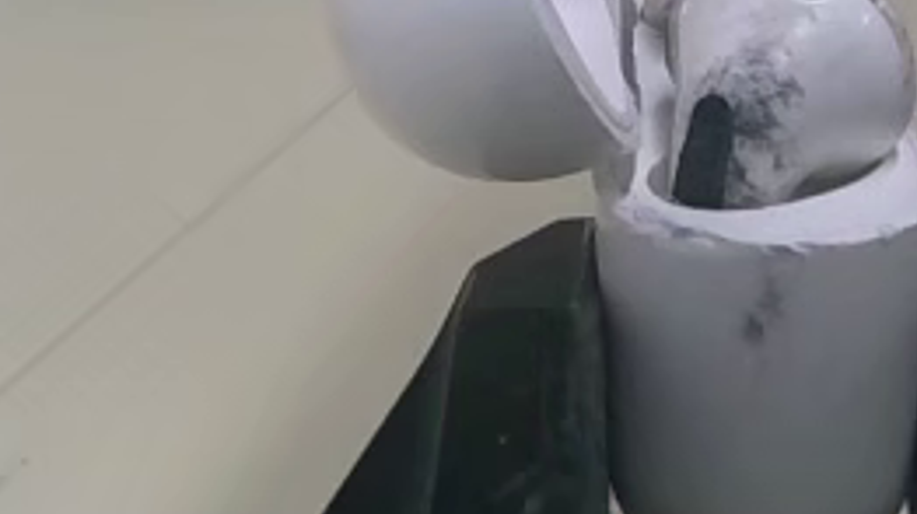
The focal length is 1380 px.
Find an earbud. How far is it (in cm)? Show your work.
Position in the image: (796, 68)
Edge pixels: (678, 82), (916, 77)
Apparent size = √((916 − 678)² + (82 − 77)²) = 238 px
Physical size ≈ 1.4 cm
Distance from the camera = focal length × physical size ÷ apparent size = 1380 × 1.4 ÷ 238 = 8.1 cm
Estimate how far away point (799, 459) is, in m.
0.078
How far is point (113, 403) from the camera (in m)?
0.322
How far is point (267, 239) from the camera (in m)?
0.392
